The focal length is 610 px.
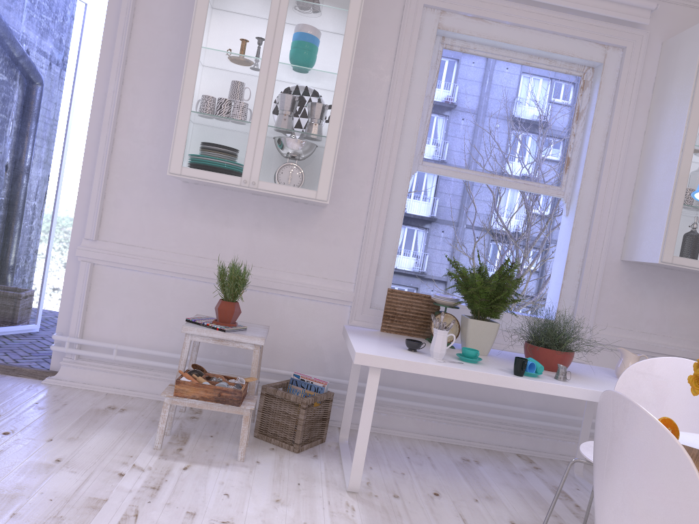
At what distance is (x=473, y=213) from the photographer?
274 inches

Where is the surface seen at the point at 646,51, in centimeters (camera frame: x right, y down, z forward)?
(176, -125, 358)

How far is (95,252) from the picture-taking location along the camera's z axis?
3.37 m

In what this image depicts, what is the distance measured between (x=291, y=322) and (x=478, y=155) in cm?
151

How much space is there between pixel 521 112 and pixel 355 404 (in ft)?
6.63

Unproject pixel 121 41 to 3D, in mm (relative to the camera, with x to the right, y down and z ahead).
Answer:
(-1253, -1215, 3331)

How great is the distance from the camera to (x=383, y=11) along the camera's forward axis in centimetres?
345

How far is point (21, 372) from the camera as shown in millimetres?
3386

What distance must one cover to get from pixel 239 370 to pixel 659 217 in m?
2.49

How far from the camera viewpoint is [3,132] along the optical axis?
3863 millimetres

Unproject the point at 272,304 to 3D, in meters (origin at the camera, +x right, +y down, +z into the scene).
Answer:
(-0.45, 0.25, 3.49)

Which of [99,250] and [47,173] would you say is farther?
[47,173]

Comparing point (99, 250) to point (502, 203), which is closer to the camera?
point (99, 250)

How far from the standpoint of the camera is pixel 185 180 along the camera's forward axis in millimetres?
3277

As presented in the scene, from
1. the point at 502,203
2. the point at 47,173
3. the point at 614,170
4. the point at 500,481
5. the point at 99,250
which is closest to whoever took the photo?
the point at 500,481

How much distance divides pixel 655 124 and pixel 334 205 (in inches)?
75.5

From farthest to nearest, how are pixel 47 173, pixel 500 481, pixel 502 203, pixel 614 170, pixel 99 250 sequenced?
pixel 502 203
pixel 47 173
pixel 614 170
pixel 99 250
pixel 500 481

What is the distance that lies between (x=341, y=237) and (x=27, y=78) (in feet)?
7.75

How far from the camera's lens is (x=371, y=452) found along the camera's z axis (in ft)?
10.4

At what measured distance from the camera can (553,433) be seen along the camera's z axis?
365cm

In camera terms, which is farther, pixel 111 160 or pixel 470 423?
pixel 470 423

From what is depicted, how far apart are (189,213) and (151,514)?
1750mm

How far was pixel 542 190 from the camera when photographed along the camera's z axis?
12.2 ft
